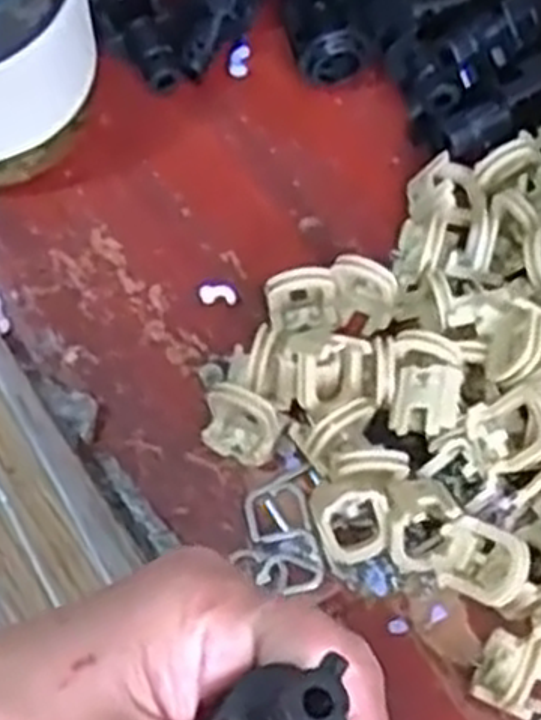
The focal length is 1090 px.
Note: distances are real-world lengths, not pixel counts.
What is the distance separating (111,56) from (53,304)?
9.0cm

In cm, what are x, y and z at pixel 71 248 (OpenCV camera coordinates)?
(-6.5, -3.6, 36.3)

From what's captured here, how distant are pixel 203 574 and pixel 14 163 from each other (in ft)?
0.60

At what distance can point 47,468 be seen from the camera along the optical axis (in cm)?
31.8

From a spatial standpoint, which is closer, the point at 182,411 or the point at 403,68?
the point at 182,411

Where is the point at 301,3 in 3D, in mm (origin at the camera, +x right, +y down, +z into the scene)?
(11, -124, 390)

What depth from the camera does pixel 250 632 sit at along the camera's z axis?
21.7cm

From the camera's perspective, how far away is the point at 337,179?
14.74 inches

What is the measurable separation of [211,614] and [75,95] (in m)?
0.19

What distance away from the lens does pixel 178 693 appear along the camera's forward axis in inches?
8.45

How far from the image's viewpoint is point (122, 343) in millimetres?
349

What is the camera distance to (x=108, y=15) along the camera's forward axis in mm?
378

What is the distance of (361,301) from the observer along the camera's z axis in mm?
354

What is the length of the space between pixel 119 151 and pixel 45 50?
6.0 cm

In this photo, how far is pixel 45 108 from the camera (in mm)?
338

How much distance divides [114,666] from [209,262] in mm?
176

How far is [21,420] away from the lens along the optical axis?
0.32 m

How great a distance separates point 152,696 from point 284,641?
0.03 m

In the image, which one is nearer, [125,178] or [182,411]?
[182,411]

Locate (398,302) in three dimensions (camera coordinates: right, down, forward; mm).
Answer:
(41, -18, 349)
